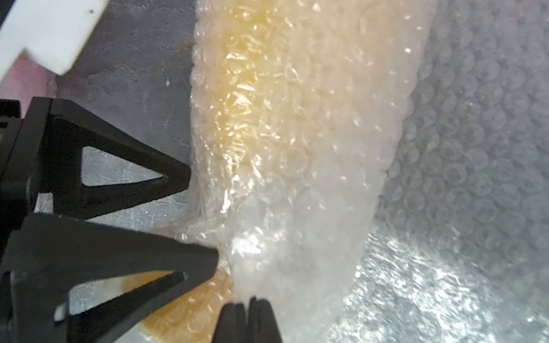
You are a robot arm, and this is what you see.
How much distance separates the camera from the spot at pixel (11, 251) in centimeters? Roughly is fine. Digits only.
10
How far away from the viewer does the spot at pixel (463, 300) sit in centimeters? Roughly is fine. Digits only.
17
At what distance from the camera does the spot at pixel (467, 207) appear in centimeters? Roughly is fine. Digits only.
17
